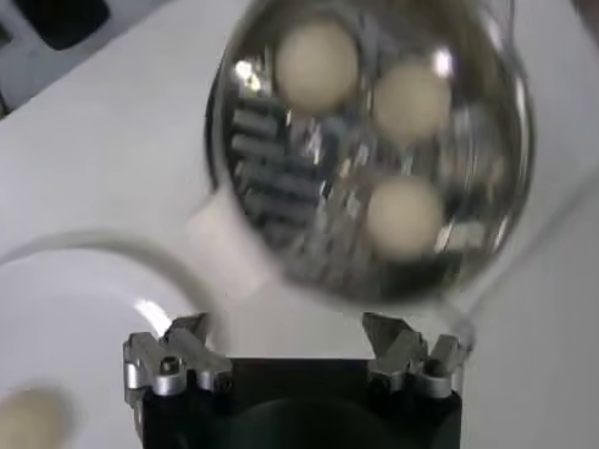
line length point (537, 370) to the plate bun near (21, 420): 0.717 m
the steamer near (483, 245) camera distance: 0.356 m
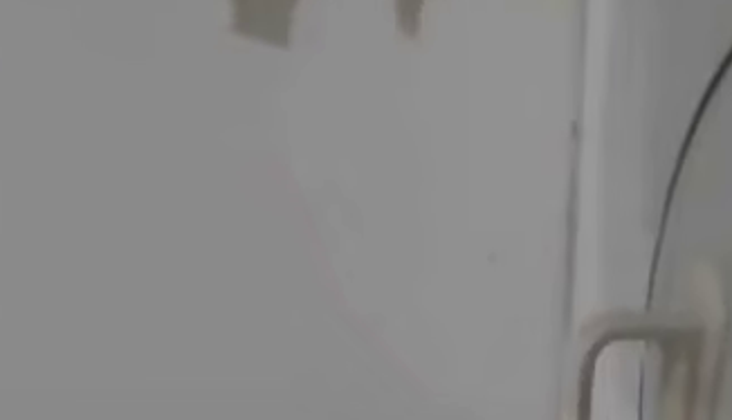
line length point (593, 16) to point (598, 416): 0.301 m
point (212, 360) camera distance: 0.658 m
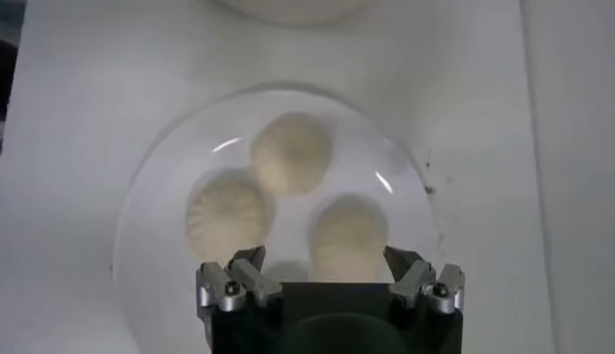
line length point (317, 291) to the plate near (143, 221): 0.217 m
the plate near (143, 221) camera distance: 0.300 m
